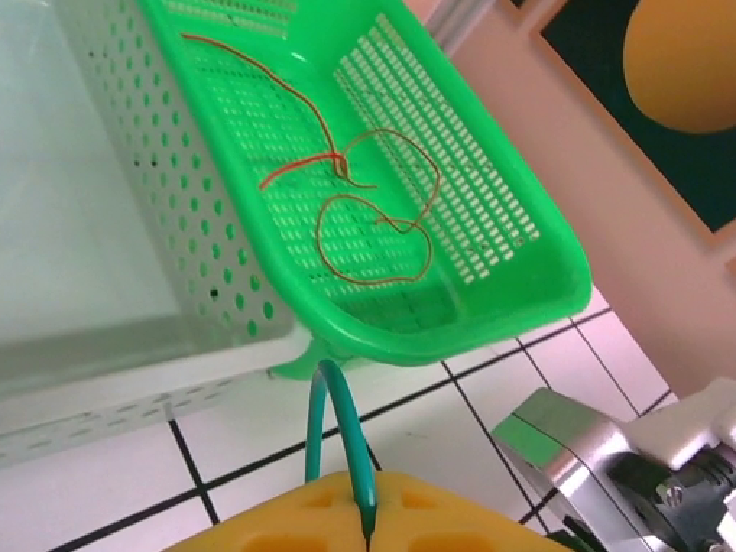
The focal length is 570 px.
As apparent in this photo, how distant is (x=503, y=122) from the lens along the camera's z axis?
2.421 ft

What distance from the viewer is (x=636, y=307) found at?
65.1cm

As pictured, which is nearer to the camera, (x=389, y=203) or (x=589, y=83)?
(x=389, y=203)

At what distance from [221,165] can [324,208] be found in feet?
0.56

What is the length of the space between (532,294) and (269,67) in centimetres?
29.3

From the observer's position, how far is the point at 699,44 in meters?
0.58

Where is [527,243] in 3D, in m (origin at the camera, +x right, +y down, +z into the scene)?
(0.116, -0.024, 0.421)

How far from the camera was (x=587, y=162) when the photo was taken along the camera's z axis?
2.205ft

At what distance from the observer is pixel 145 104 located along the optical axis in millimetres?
309

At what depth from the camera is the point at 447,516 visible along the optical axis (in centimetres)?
7.4

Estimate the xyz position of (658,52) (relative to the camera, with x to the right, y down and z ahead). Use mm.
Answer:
(307, -236, 611)

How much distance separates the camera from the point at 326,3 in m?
0.51

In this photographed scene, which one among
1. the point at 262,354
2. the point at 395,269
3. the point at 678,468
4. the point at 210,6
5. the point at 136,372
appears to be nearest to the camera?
the point at 678,468

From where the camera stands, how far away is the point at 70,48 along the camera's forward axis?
1.223ft

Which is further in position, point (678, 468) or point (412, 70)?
point (412, 70)

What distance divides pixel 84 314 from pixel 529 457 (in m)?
0.22

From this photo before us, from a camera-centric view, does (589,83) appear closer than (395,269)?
No

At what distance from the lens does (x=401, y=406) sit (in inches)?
14.08

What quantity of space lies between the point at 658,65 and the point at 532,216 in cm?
32.4

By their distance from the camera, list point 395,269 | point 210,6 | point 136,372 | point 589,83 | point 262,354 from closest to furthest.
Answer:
point 136,372, point 262,354, point 395,269, point 210,6, point 589,83

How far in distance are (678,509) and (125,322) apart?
0.813 feet

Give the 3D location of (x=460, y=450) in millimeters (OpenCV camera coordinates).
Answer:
(59, 112, 364)

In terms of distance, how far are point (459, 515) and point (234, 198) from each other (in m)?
0.20
